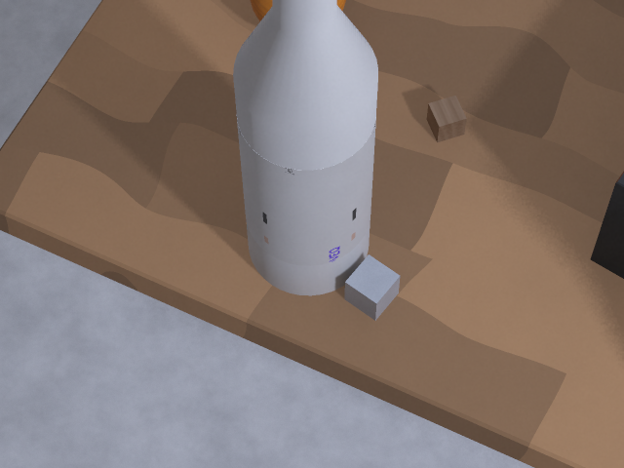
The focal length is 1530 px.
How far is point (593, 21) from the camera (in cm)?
104.4
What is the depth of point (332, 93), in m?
0.771
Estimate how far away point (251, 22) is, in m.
1.045
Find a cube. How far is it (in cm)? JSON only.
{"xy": [371, 287], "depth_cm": 92.1}
